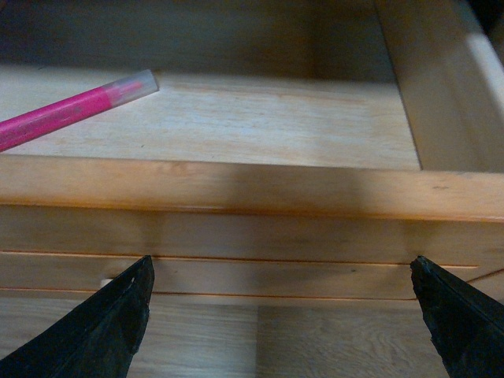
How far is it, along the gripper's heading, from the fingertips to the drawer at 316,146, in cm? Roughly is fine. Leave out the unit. 12
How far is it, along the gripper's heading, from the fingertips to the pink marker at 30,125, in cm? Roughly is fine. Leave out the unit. 11
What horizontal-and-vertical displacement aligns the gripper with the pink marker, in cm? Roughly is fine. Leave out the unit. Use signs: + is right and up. [-15, +1]
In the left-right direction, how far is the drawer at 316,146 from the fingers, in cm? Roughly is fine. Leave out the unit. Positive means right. +3
